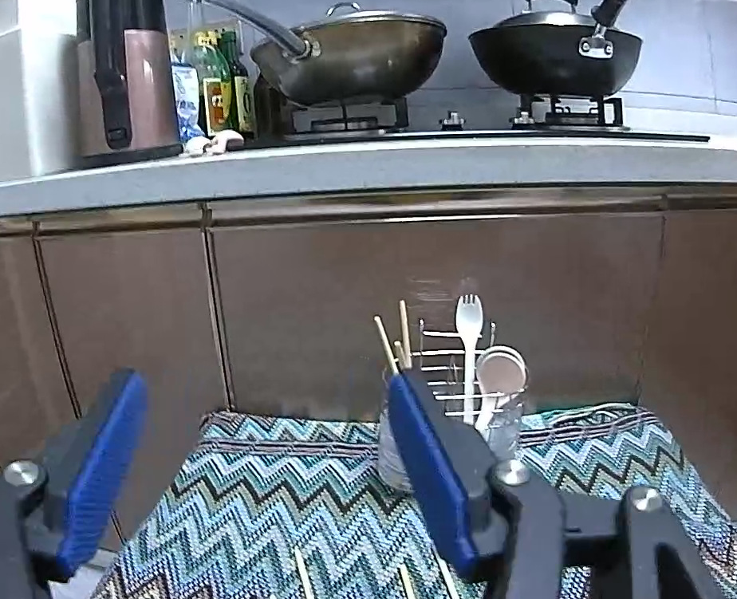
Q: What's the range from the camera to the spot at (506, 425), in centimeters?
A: 46.7 cm
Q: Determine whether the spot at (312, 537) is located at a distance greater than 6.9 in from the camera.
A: Yes
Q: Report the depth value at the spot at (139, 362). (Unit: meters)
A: 0.606 m
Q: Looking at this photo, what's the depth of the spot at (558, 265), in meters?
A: 0.548 m
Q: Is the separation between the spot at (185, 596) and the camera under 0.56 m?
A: Yes
